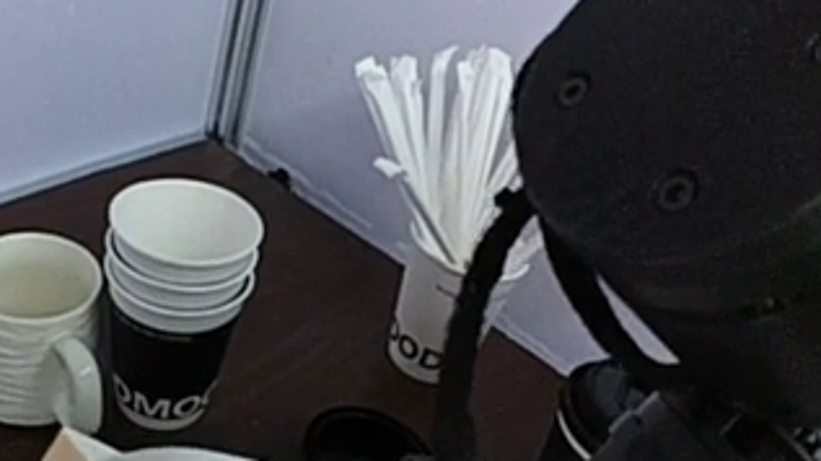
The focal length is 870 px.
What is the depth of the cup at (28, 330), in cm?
55.7
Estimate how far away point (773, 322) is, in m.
0.099
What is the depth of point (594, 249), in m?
0.104
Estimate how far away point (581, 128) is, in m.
0.112
